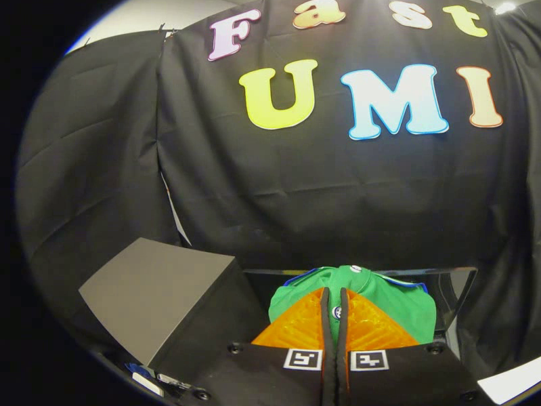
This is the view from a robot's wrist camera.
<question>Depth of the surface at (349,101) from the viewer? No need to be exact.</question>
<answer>66 cm.</answer>
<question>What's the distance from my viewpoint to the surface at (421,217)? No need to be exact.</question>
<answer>67 cm.</answer>
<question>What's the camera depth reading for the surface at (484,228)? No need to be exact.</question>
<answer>60 cm.</answer>
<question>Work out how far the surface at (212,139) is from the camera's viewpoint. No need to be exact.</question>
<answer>89 cm.</answer>
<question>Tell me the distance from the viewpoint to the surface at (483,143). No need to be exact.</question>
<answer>47 cm.</answer>
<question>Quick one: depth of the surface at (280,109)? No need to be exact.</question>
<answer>78 cm.</answer>
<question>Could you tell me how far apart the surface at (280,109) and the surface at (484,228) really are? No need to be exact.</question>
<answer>107 cm.</answer>
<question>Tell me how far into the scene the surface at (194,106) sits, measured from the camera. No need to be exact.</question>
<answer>85 cm.</answer>
